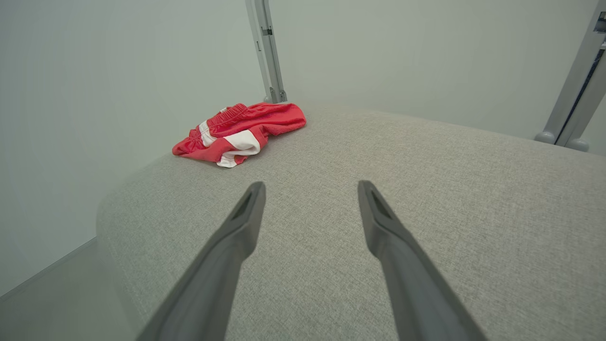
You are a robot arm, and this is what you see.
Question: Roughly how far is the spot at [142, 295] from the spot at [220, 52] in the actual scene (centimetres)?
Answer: about 81.4 cm

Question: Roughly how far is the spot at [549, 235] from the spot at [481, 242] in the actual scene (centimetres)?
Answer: about 5.9 cm

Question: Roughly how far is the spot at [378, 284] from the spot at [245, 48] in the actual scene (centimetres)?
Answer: about 94.1 cm

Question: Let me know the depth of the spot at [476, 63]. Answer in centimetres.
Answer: about 59.3 cm

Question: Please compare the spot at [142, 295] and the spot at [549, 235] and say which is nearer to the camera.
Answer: the spot at [549, 235]

